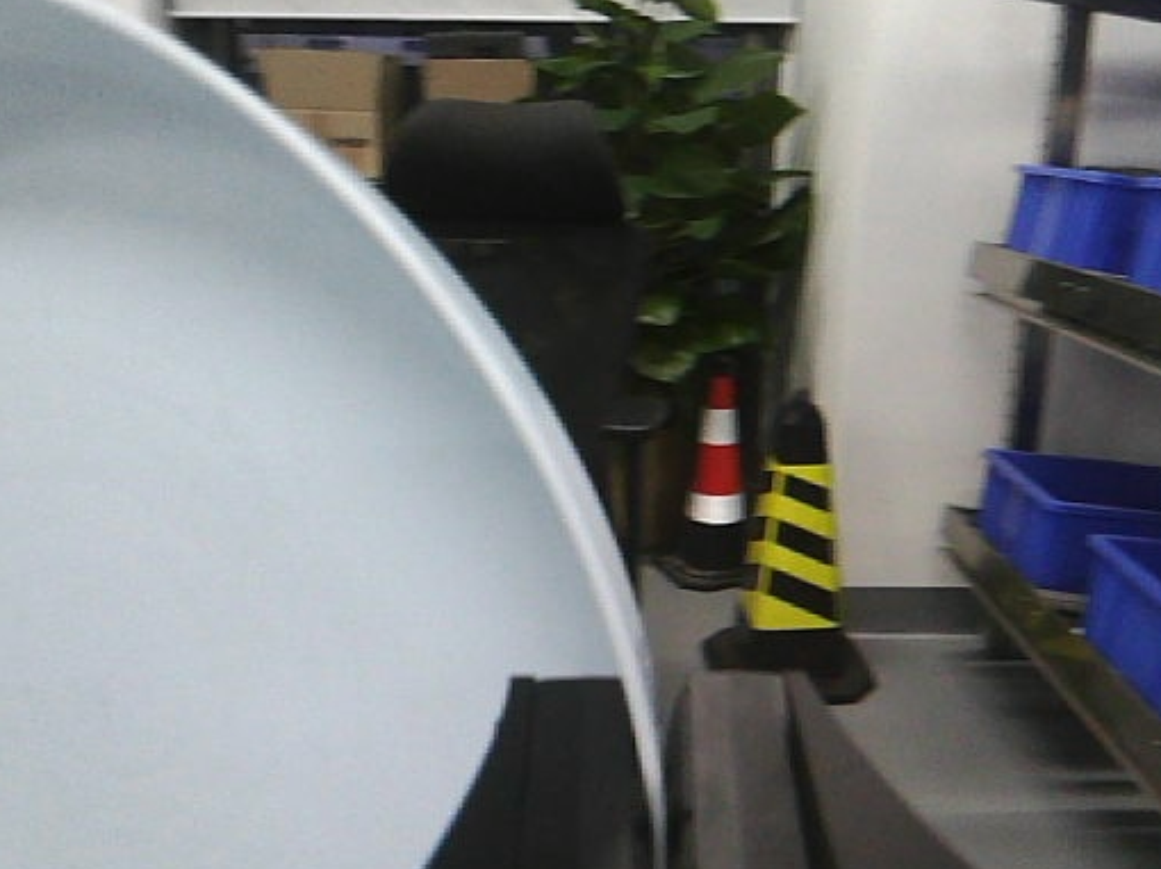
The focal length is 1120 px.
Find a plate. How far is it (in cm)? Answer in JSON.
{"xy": [262, 517], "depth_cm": 13.7}
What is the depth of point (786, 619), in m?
2.281
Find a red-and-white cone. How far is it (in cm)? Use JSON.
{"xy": [706, 563], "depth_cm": 274.0}
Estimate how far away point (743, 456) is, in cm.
281.9
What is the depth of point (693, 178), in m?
2.456
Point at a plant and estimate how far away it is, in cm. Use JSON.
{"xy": [690, 117], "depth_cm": 231.3}
